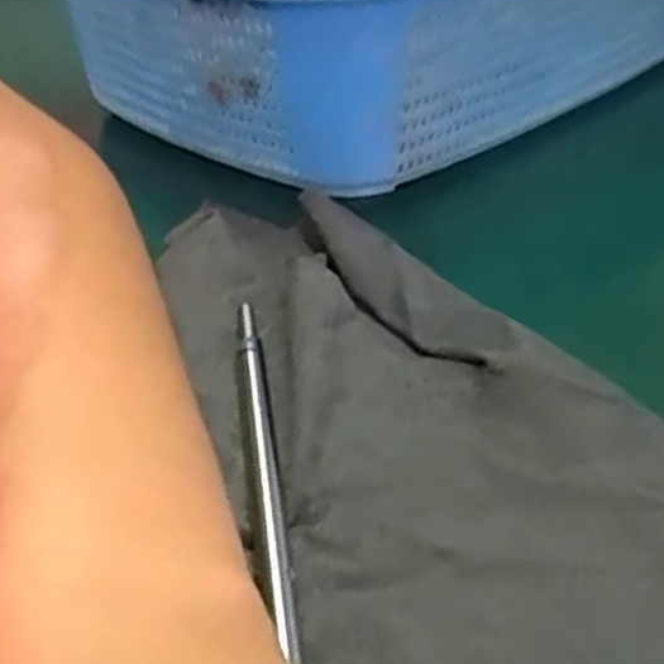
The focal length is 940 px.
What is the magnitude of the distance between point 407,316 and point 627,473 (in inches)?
3.20

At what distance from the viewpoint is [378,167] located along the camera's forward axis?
355 millimetres

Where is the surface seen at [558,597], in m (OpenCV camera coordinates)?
(0.046, 0.054, 0.199)

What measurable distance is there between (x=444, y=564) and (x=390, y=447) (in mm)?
39

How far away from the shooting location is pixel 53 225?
0.220 m

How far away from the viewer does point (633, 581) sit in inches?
7.90

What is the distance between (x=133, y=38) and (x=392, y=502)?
237mm

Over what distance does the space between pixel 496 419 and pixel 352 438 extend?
37 mm

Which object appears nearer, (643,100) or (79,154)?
(79,154)

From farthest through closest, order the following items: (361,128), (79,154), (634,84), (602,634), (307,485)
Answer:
(634,84), (361,128), (79,154), (307,485), (602,634)

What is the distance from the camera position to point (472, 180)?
0.420 m

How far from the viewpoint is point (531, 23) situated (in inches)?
14.38

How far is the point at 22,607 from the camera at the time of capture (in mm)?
148

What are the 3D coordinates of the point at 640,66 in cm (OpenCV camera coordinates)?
(14.9, -12.9, 46.2)

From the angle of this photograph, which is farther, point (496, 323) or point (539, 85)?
point (539, 85)

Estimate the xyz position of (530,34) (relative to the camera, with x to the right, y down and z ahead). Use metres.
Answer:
(0.078, -0.117, 0.372)

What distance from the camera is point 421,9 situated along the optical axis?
0.314 m

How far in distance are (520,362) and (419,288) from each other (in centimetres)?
4.8

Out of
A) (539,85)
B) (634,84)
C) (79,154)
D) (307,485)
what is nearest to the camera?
(307,485)

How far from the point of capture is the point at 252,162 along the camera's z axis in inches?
14.59

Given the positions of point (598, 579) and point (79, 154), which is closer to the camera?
point (598, 579)

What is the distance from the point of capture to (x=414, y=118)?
1.120 ft

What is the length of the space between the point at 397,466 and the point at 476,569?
0.117 feet
